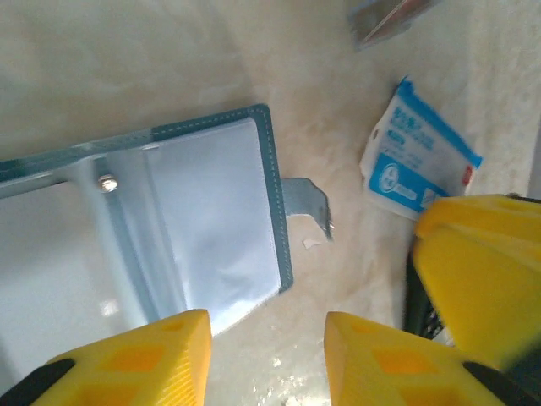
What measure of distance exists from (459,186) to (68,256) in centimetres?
32.1

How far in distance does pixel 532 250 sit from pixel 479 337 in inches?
1.07

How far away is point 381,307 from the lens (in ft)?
0.896

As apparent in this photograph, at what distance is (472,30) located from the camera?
278mm

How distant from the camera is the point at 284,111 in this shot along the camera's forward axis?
17.1 centimetres

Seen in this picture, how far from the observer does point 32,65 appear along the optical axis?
0.105 metres

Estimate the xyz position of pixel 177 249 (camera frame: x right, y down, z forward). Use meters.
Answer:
(-0.036, 0.018, 0.140)

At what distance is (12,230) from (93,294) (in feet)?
0.115

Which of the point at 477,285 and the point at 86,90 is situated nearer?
the point at 477,285

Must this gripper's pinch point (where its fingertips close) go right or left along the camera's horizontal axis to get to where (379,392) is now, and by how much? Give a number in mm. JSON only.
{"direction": "right", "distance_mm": 18}

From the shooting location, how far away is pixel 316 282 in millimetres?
214

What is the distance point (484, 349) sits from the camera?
0.086m

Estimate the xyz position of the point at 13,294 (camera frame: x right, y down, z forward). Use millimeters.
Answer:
(-82, 29, 107)

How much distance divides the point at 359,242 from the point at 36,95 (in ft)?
0.660

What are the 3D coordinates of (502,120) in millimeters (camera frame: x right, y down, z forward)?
(259, -93, 358)

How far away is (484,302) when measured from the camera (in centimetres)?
8.6

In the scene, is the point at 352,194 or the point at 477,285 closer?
the point at 477,285

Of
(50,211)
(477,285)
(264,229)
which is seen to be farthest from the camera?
(264,229)

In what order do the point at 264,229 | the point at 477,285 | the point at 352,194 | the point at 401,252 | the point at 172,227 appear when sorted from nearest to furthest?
the point at 477,285 < the point at 172,227 < the point at 264,229 < the point at 352,194 < the point at 401,252

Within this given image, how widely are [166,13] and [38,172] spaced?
7.5 cm

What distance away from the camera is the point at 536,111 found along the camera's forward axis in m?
0.422

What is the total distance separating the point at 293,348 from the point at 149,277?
4.73 inches

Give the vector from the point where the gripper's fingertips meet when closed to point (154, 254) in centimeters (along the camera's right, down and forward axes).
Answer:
(-4.5, -1.5, 4.0)

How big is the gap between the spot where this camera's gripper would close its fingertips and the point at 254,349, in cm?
11.0

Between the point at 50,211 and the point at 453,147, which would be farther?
the point at 453,147

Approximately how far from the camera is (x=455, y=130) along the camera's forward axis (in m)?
0.292

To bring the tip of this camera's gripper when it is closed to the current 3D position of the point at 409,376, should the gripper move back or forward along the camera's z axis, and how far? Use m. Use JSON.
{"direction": "back", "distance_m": 0.035}
